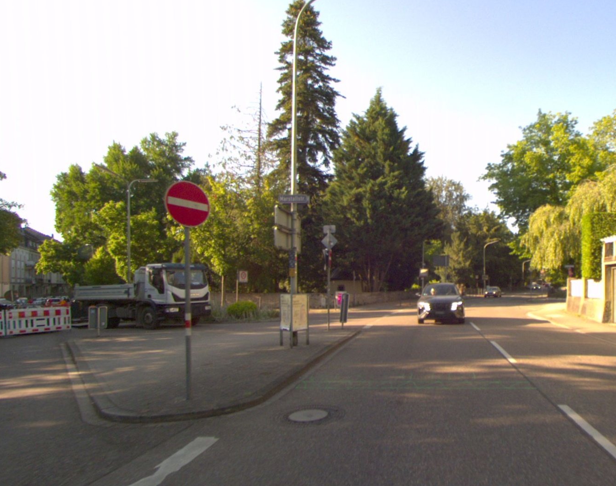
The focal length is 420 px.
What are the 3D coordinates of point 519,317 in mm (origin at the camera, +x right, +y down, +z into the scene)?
(11090, 3810, 19892)

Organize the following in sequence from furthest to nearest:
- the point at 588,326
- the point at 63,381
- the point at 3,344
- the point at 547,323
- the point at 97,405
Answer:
the point at 3,344, the point at 547,323, the point at 588,326, the point at 63,381, the point at 97,405

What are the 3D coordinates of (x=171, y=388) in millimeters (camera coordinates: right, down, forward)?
(-2113, 2417, 7548)

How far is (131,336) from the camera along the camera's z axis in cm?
1823

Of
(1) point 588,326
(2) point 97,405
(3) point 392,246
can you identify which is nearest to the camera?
(2) point 97,405

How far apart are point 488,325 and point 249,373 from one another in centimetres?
1154

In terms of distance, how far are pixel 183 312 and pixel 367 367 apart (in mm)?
12967

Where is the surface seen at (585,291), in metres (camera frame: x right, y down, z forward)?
(12.51, 2.02, 16.50)

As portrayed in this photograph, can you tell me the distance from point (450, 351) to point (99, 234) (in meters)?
61.5

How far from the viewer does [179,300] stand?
19.6 meters

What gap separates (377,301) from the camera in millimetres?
35747

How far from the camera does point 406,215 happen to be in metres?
33.8

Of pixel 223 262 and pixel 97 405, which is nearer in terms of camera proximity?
pixel 97 405

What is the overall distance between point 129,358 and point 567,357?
1061cm

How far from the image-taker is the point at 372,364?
8.59 meters

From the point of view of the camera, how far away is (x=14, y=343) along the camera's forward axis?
1822cm

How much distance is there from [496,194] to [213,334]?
29260mm

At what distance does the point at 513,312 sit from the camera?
2313cm

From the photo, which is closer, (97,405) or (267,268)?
(97,405)

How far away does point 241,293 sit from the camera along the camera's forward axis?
37504 mm

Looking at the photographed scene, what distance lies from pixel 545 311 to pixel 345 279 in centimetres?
2199

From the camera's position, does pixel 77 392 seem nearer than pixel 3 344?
Yes

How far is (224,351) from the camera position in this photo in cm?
1145
